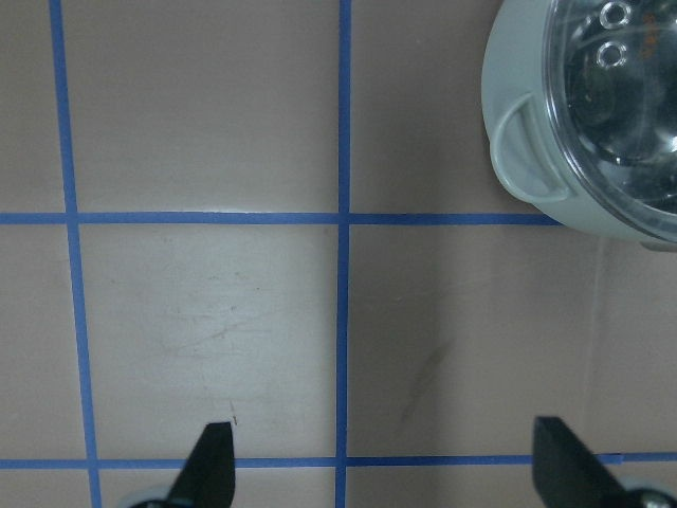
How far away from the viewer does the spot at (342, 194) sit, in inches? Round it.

17 in.

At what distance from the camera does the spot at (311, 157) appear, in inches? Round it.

17 in.

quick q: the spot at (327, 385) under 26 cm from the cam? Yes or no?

No.

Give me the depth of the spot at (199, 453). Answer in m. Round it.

0.13 m.

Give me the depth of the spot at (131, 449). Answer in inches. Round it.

19 in.

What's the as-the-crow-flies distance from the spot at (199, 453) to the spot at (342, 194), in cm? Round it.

33 cm.

